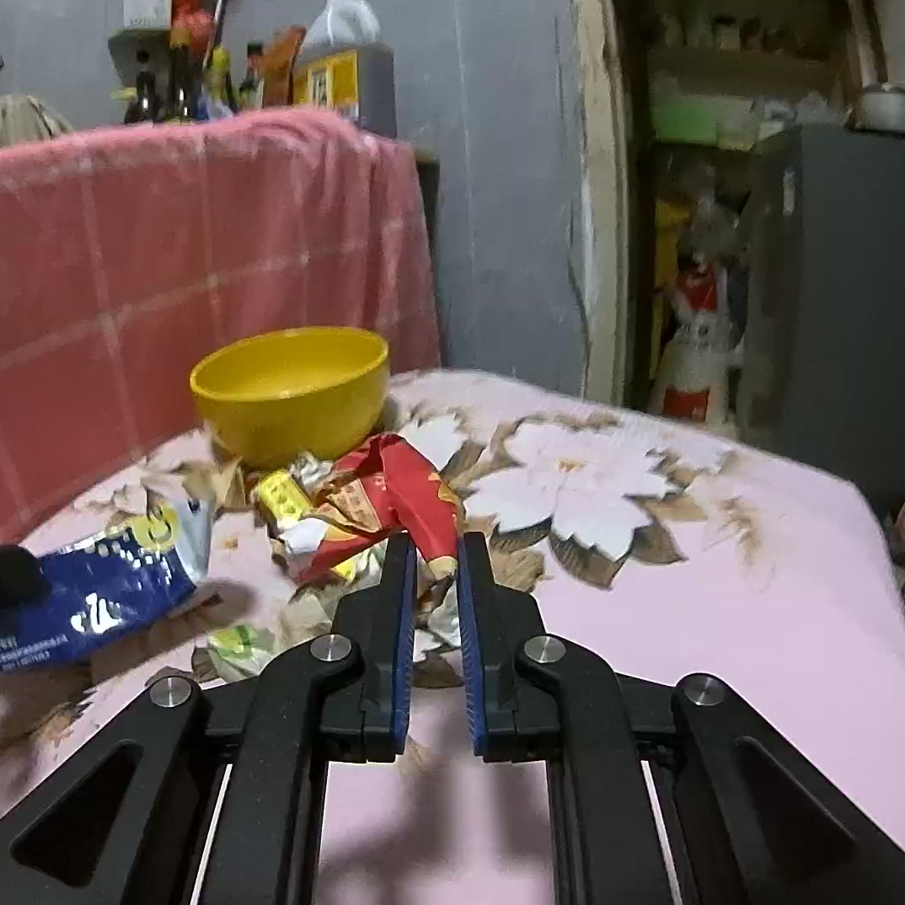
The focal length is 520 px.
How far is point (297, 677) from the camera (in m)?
0.069
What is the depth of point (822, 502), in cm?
22.7
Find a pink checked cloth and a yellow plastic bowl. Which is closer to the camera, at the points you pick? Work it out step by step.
Pink checked cloth: pixel (0, 325), depth ≈ 22.9 cm
Yellow plastic bowl: pixel (328, 413), depth ≈ 30.0 cm
Comparison: 22.9 < 30.0
Closer to the camera: pink checked cloth
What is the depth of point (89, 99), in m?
0.626
